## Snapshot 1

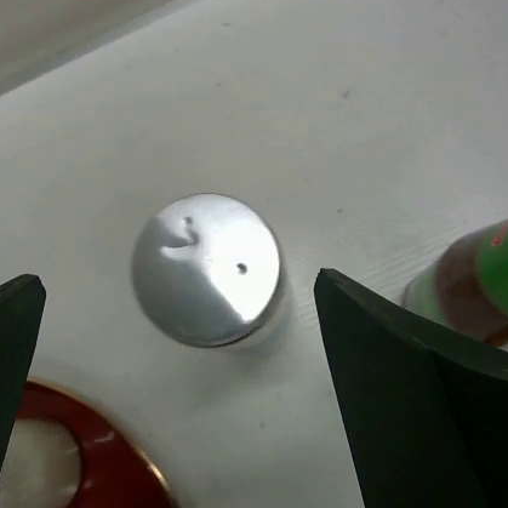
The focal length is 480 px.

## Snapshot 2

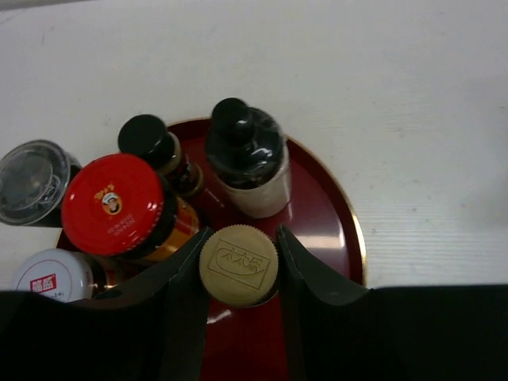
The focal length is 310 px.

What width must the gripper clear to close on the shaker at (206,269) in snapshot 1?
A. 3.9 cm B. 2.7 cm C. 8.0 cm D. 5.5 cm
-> D.
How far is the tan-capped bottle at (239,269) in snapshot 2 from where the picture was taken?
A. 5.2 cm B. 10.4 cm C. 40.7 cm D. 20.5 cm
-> B.
